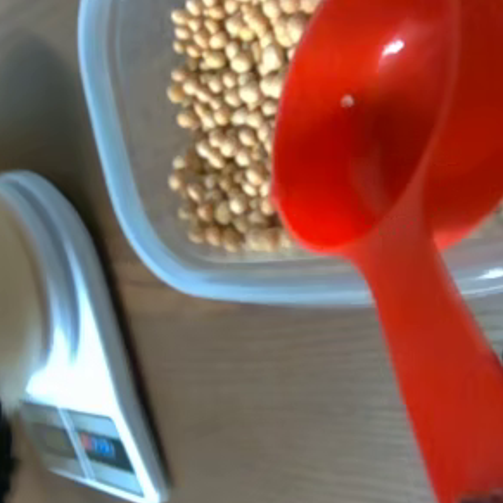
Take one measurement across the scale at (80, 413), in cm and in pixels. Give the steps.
True size ≈ 22.0 cm
Opposite edges: (8, 172), (107, 491)
Apparent size = sqrt((107 - 8)^2 + (491 - 172)^2) = 334 px
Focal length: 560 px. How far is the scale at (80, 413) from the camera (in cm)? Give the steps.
Depth = focal length * true size / apparent size = 560 * 22.0 / 334 = 36.9 cm
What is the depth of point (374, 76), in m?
0.133
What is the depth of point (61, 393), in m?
0.372
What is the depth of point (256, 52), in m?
0.177
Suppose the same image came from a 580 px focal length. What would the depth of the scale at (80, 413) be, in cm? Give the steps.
Depth = focal length * true size / apparent size = 580 * 22.0 / 334 = 38.2 cm
